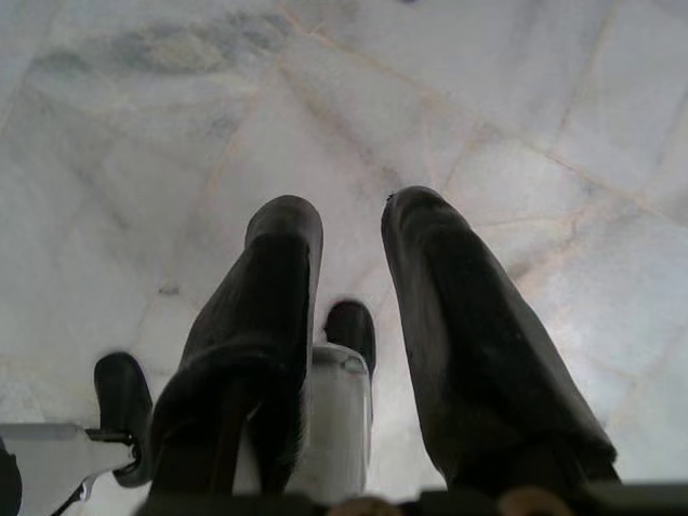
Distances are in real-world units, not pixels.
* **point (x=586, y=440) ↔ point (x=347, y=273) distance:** 536 mm.
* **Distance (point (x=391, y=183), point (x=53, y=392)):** 576 mm.
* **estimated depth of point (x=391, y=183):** 603 mm.
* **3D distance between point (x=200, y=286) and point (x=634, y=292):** 615 mm.
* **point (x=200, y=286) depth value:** 616 mm.
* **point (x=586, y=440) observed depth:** 74 mm.
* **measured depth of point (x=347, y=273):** 609 mm.
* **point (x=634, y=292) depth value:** 601 mm.
